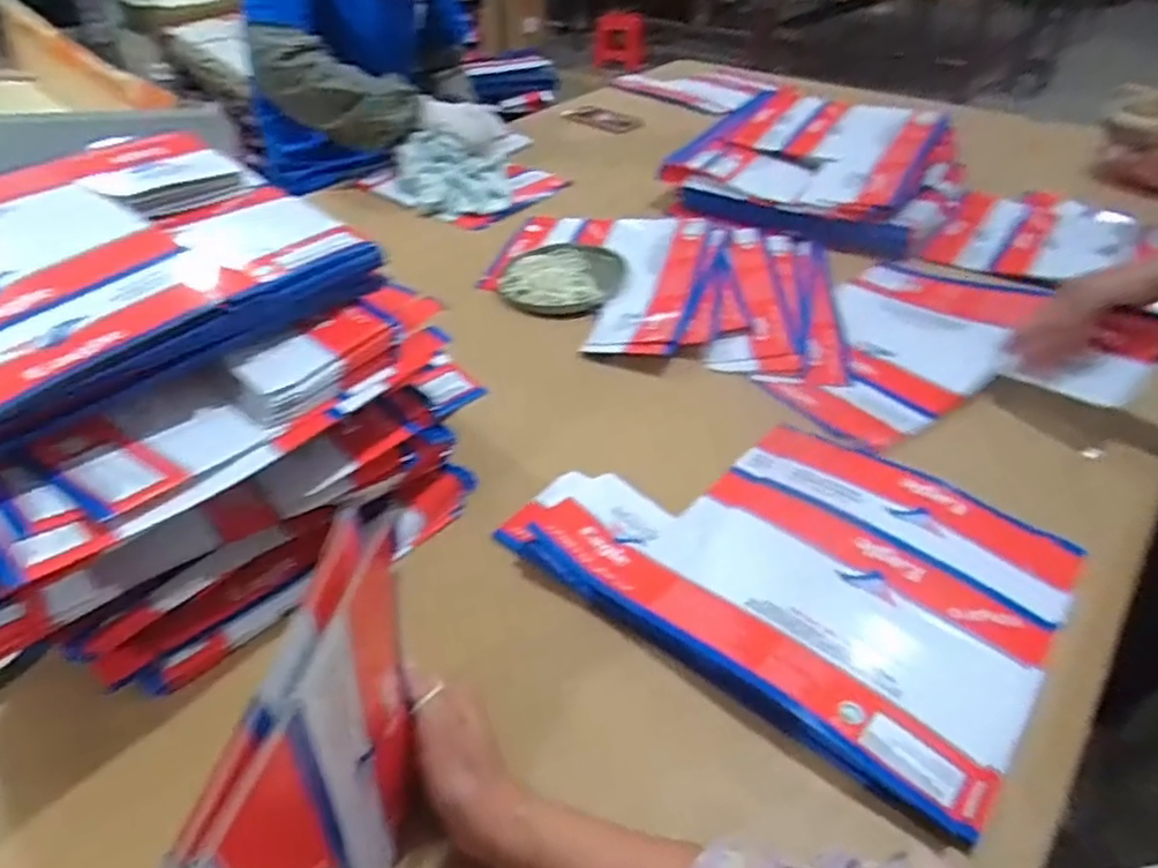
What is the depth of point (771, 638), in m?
0.576
